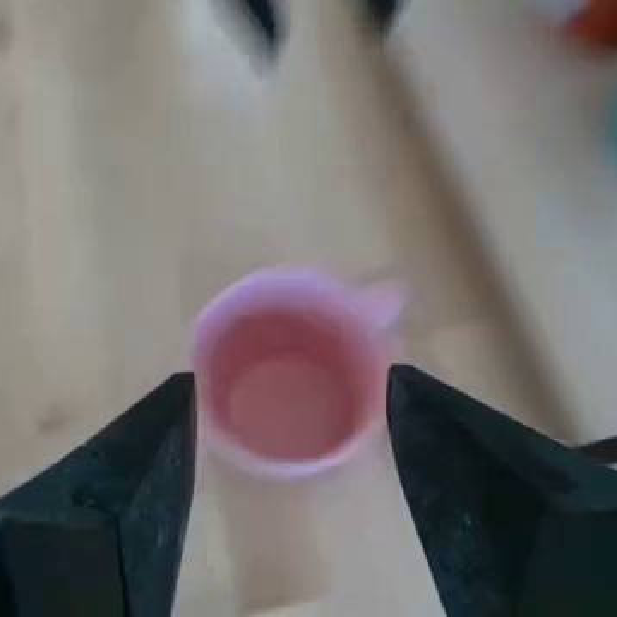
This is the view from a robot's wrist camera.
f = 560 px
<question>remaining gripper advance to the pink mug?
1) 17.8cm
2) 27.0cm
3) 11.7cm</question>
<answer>1</answer>
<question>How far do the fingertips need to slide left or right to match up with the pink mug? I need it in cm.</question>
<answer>Right by 1.9cm.</answer>
